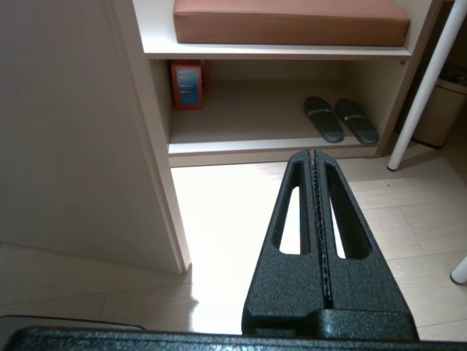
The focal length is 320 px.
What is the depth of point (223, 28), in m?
0.86
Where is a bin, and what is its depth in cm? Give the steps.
Location: (456, 83)
Edge pixels: (426, 145), (463, 68)
Apparent size = √((463 − 426)² + (145 − 68)²) = 85 px
Real size ≈ 32.4 cm
Distance = focal length × real size / apparent size = 320 × 32.4 / 85 = 122.0 cm
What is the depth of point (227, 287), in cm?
84.5
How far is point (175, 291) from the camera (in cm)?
82.6
